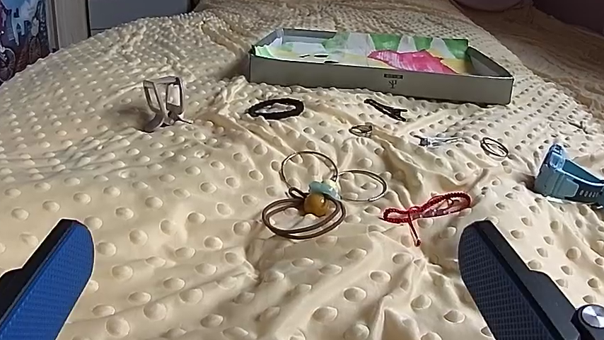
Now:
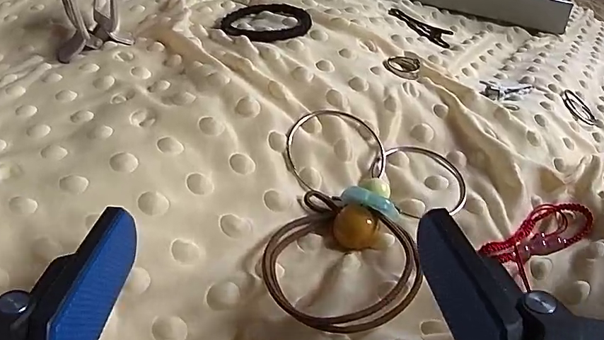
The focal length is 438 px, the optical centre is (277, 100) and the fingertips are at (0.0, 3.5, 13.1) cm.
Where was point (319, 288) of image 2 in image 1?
[291, 226]
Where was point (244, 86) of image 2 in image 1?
[258, 140]
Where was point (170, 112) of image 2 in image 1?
[217, 151]
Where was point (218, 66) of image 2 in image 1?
[244, 130]
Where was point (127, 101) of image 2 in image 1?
[193, 147]
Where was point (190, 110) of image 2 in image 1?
[228, 150]
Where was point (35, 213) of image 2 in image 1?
[146, 188]
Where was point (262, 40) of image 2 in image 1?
[272, 117]
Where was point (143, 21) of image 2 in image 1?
[199, 111]
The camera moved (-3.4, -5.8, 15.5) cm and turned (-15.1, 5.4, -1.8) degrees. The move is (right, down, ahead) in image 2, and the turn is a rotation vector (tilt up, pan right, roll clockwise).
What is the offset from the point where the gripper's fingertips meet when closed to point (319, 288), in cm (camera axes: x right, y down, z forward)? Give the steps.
In image 1: (291, 226)
Lens distortion: significant, but it mostly cancels in the depth
Without the rotation = (291, 226) rotated by (15.1, -5.4, 1.8) degrees = (248, 107)
Shift in y = 107 - 288 = -181 px
Pixels from centre = 107 - 100 = 7 px
Depth = (focal length * move down - pixels from centre * move ahead) / shift = (438 * (-5.8) - 7 * 15.5) / (-181) = (-2540.4 - 108.5) / (-181) = -2648.9 / (-181) = 14.6 cm
Right of the camera ≈ 1.5 cm
Down from the camera ≈ 6.7 cm
From the fingertips = (right, down, depth) - fingertips = (1.5, 6.7, 14.6) - (0.0, 3.5, 13.1) = (1.5, 3.2, 1.5) cm
Between the fingers? no
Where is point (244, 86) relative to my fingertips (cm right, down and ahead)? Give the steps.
In image 1: (258, 140)
Lens distortion: small
Without the rotation = (258, 140) rotated by (15.1, -5.4, 1.8) degrees = (216, 22)
Shift in y = 22 - 86 = -64 px
Pixels from centre = 22 - 100 = -78 px
Depth = (focal length * move down - pixels from centre * move ahead) / shift = (438 * (-5.8) - (-78) * 15.5) / (-64) = (-2540.4 - (-1209)) / (-64) = -1331.4 / (-64) = 20.8 cm
Right of the camera = (x - centre x) * depth / focal length = (244 - 277) * 20.8 / 438 = -1.6 cm
Down from the camera = (y - centre y) * depth / focal length = (86 - 100) * 20.8 / 438 = -0.7 cm
From the fingertips = (right, down, depth) - fingertips = (-1.6, -0.7, 20.8) - (0.0, 3.5, 13.1) = (-1.6, -4.2, 7.7) cm
Between the fingers? no
